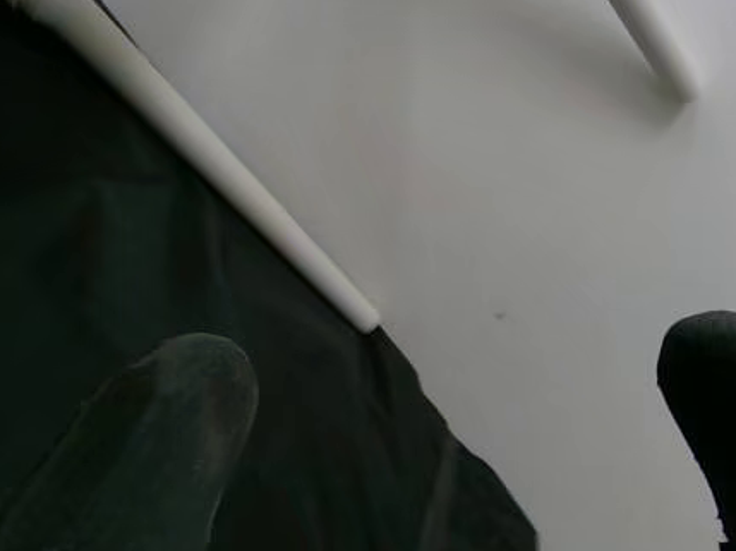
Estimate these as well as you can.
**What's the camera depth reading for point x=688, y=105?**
About 52.8 cm.

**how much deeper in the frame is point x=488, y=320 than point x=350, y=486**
About 15.9 cm.

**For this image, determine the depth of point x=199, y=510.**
About 8.0 cm.

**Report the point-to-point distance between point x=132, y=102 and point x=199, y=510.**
About 52.3 cm.

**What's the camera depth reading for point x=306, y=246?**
About 58.5 cm.

